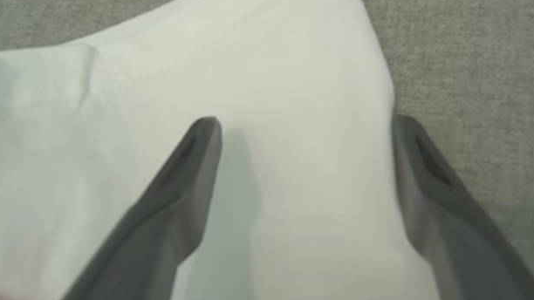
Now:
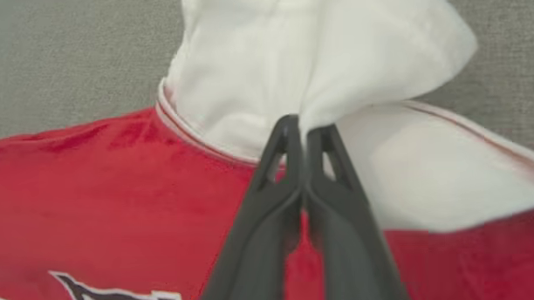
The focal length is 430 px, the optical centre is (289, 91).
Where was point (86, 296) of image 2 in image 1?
out of view
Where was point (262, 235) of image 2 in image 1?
on the gripper
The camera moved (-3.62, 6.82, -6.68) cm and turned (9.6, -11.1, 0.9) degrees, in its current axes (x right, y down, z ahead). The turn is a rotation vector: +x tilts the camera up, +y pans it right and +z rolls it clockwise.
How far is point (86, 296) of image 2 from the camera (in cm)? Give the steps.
In image 1: out of view, so can't triangulate
Estimated depth ≈ 16.5 cm
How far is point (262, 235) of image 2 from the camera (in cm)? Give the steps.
In image 1: it moves with the camera, so can't triangulate
Estimated depth ≈ 7.2 cm
